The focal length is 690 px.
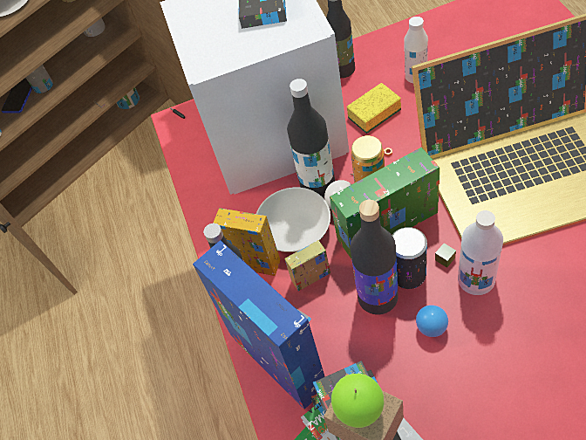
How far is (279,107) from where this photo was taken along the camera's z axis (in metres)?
1.34

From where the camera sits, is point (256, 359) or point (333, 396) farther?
point (256, 359)

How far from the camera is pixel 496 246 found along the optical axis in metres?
1.17

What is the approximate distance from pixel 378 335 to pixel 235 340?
26.5cm

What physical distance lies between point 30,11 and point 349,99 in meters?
0.98

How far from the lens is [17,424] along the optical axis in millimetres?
1931

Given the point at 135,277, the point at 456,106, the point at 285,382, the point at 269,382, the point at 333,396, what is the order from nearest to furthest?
the point at 333,396 < the point at 285,382 < the point at 269,382 < the point at 456,106 < the point at 135,277

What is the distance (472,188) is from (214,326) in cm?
92.0

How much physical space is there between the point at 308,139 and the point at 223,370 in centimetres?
87.4

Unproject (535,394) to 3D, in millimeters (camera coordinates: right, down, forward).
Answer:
(409, 293, 1181)

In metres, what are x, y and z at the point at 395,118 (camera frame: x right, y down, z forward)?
(0.228, -0.227, 1.555)

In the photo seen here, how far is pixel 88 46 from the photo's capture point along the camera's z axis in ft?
7.51

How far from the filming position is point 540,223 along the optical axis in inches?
52.92

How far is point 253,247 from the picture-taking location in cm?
130.0

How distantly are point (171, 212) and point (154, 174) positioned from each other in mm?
182

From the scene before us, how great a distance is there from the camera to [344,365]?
1256 mm

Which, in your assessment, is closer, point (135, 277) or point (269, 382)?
point (269, 382)

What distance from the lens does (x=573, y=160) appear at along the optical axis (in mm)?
1412

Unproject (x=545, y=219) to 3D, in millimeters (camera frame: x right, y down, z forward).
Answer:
(485, -1, 1347)

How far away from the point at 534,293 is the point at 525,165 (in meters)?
0.28

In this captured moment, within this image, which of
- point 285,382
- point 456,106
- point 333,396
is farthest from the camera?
point 456,106

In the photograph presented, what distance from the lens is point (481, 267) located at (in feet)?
3.96

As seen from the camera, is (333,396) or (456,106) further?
(456,106)
